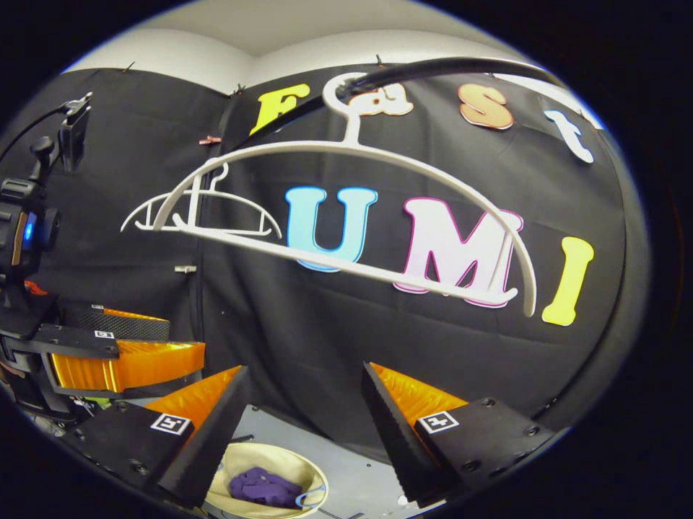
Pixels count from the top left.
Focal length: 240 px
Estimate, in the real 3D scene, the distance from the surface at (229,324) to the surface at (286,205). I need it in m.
0.620 m

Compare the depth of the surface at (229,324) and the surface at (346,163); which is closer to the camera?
the surface at (346,163)

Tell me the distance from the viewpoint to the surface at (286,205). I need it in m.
0.766 m

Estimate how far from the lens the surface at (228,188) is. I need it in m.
0.852 m

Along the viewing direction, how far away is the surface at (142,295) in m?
0.723 m

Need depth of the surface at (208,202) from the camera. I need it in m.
0.848 m

